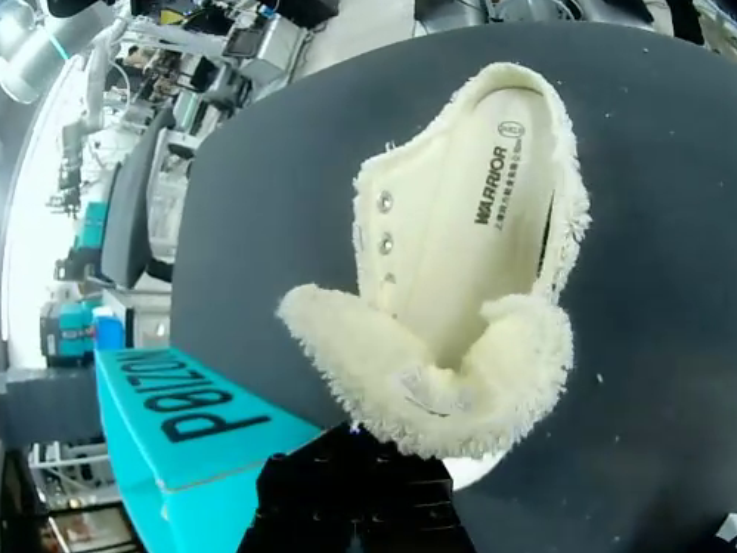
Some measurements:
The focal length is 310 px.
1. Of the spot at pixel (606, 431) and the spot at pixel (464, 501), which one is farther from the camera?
the spot at pixel (464, 501)
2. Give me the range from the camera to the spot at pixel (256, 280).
33 cm
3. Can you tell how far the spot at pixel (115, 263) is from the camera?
105 cm
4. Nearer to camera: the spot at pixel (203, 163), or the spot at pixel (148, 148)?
the spot at pixel (203, 163)
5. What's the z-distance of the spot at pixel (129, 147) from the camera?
325 cm
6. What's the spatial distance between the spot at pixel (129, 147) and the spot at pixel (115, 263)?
370 cm
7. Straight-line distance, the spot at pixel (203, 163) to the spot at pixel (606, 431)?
64 cm
